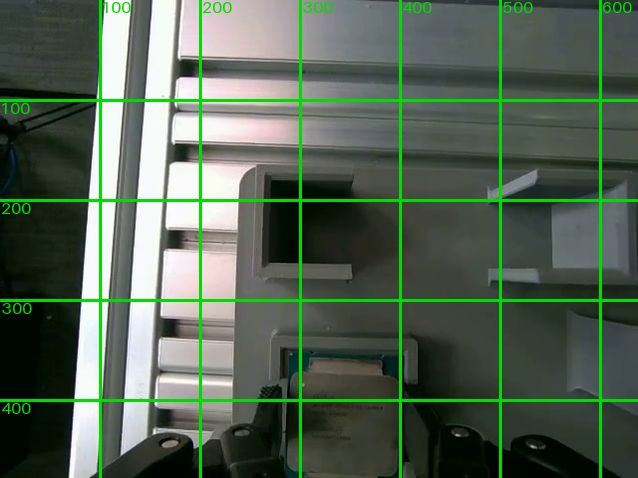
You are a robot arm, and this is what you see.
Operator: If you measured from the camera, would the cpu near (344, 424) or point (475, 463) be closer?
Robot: point (475, 463)
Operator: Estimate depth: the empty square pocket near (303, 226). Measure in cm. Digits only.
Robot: 16.9
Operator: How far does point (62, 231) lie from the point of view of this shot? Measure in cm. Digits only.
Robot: 102.9
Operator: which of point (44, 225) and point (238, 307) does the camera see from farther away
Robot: point (44, 225)
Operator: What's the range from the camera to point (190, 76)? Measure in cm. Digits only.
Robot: 18.5
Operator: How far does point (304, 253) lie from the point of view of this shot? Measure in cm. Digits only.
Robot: 16.8
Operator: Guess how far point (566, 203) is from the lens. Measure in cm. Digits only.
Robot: 15.6
